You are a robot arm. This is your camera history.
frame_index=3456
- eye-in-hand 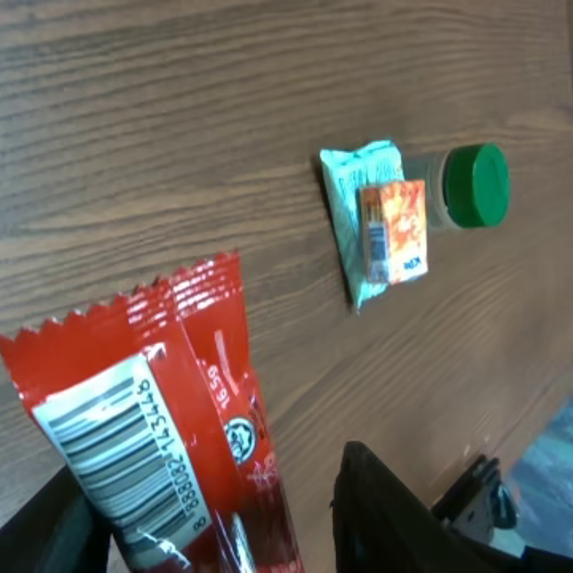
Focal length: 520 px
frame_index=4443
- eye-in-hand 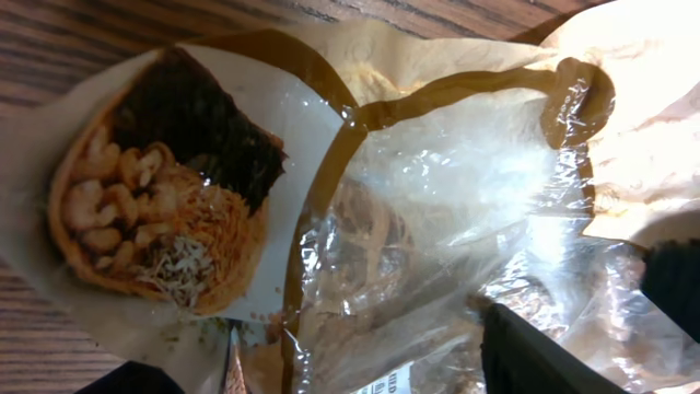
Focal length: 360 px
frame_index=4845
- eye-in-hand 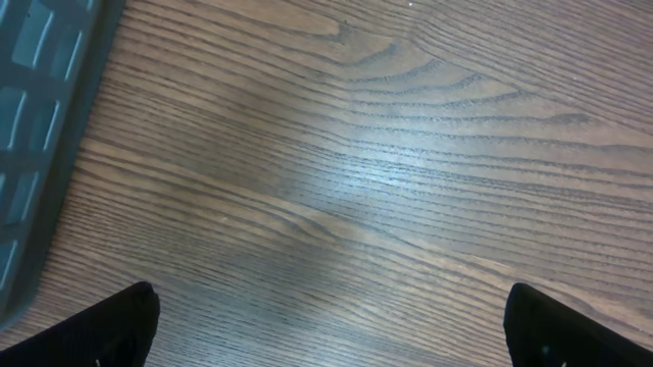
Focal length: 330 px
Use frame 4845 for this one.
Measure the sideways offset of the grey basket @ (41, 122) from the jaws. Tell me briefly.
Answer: 13.4 centimeters to the left, approximately.
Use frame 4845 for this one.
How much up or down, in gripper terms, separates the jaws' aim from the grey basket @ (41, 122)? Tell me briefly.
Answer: I'd say 3.0 centimeters up.
